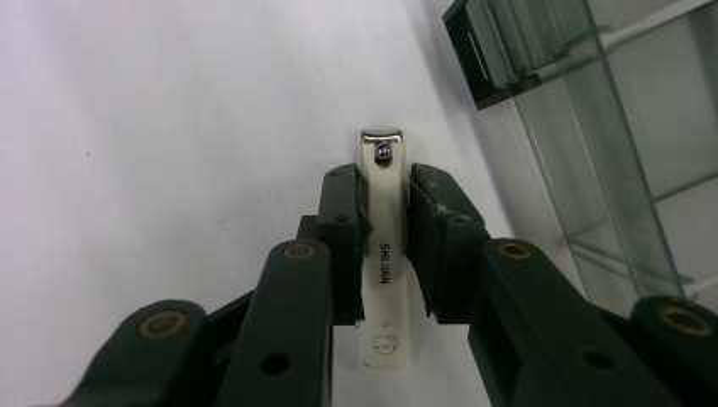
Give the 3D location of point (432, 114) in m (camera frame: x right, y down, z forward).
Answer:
(0.021, -0.025, 0.105)

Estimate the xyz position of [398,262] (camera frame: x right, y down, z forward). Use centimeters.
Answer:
(1.0, 1.5, 9.2)

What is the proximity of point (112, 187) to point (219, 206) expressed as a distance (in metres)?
0.032

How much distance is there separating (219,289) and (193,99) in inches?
2.21

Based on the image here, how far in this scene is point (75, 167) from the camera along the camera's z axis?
107 millimetres

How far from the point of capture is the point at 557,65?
70 mm

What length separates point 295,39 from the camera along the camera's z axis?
0.102 meters

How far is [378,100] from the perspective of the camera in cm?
10.4

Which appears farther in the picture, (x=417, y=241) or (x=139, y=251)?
(x=139, y=251)

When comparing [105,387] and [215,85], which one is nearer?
[105,387]

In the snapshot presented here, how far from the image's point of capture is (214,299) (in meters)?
0.111

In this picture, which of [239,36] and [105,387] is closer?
[105,387]

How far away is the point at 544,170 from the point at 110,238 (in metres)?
0.129

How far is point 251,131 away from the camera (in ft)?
0.346

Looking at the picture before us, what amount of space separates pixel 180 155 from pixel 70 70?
3.8 centimetres

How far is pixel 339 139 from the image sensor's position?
0.106m

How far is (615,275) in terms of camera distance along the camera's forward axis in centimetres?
9.2

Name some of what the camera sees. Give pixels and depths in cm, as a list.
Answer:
- white nail clipper [385, 272]: 9.2 cm
